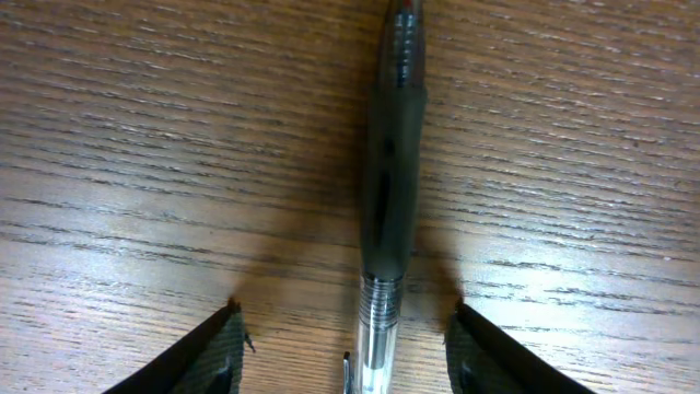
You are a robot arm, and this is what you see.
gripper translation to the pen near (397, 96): 0.4 inches to the right; 2.4 inches up; 0.2 inches back
